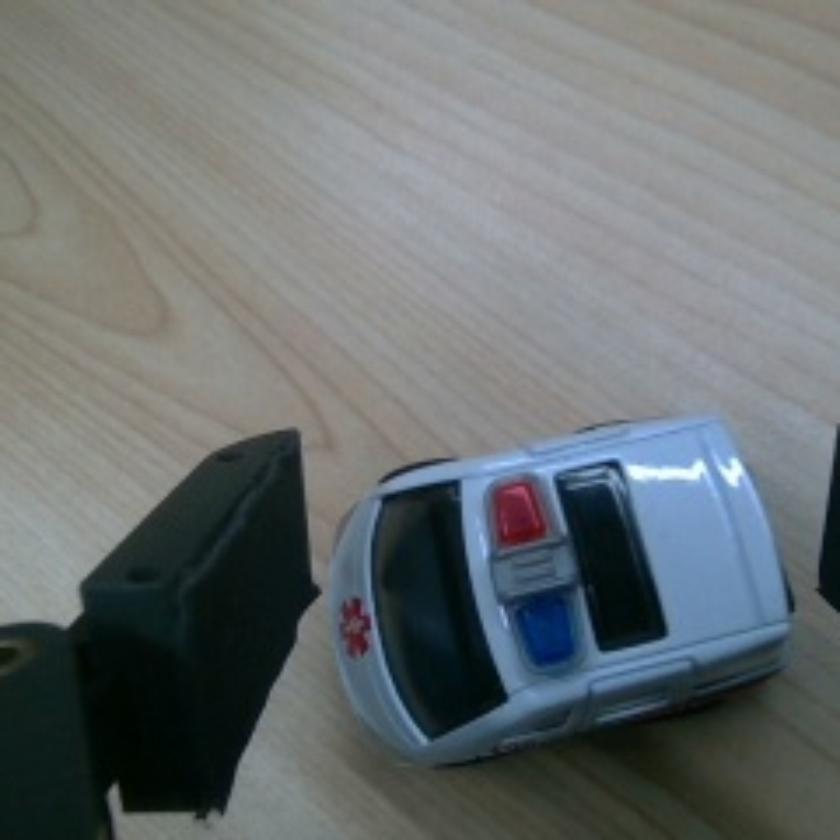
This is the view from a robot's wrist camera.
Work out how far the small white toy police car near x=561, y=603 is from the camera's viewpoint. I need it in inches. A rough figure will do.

The small white toy police car near x=561, y=603 is at a depth of 4 in.

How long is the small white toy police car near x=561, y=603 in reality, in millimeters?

The overall length of the small white toy police car near x=561, y=603 works out to 56 mm.

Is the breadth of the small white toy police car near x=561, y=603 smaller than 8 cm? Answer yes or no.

Yes

